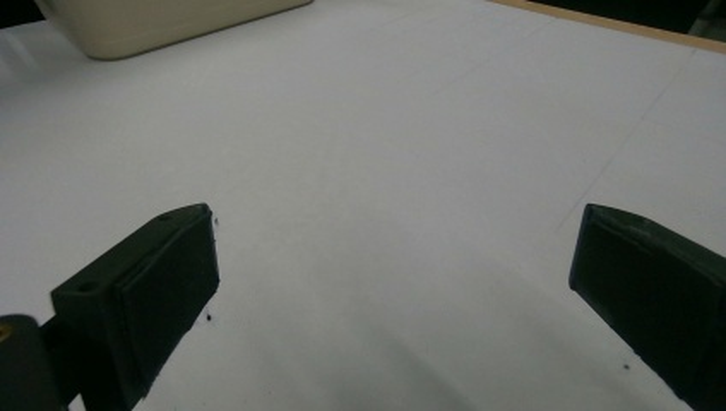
Say whether the spot at 617,393 sits closer to the lens than the spot at 189,19 does. Reply YES or NO.
=> YES.
Distance from the spot at 454,300 to the spot at 189,19? Reply in plain English.
=> Straight-line distance, the spot at 189,19 to the spot at 454,300: 0.34 metres.
I need to know: is the spot at 454,300 nearer the camera than the spot at 368,64 is? Reply YES or NO.
=> YES.
